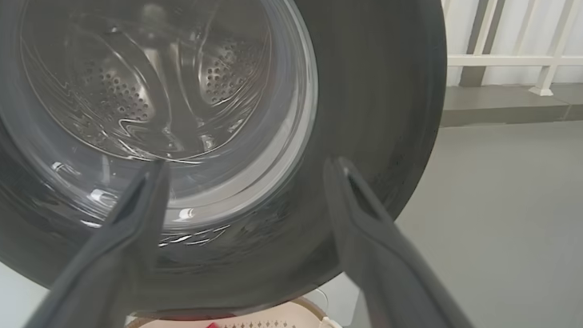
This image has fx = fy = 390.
Locate the door and estimate the distance from the camera (cm).
(374, 68), 31.6 centimetres
In this photo, does the spot at (545, 133) lie less than 300 centimetres from the point the shot was taken from?
yep
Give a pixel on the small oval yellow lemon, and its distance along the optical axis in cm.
I can't see the small oval yellow lemon here.
